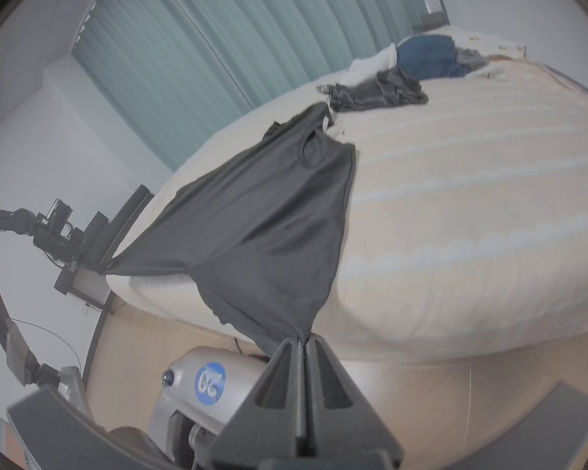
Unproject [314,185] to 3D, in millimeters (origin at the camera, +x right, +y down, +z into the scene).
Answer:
(24, -58, 213)

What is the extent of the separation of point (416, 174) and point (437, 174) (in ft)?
0.072

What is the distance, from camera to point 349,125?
1.026 ft

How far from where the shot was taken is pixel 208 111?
162.6 centimetres

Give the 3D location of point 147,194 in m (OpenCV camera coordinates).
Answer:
(-1.976, -0.561, 2.070)

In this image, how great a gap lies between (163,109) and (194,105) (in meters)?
0.460

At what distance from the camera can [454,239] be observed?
0.371 feet

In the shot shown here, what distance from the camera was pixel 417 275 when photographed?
0.388 feet

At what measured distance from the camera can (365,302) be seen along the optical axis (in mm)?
136

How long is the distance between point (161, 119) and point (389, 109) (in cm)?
254.4

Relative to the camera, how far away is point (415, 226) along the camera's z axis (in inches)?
5.38

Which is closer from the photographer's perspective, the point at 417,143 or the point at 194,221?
the point at 417,143

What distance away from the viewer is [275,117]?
651mm

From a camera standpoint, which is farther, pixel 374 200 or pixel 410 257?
pixel 374 200

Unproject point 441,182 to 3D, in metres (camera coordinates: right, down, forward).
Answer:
(0.144, -0.052, 0.148)

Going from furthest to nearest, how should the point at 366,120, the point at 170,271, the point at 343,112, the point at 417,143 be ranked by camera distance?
the point at 343,112, the point at 366,120, the point at 170,271, the point at 417,143

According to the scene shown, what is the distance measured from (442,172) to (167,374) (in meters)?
0.659

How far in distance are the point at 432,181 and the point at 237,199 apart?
0.273 m

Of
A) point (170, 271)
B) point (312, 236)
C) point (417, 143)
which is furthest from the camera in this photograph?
point (170, 271)

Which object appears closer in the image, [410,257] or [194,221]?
[410,257]

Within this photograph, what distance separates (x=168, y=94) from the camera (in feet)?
4.797

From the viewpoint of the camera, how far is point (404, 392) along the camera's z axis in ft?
0.987

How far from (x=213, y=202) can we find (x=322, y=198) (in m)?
0.236
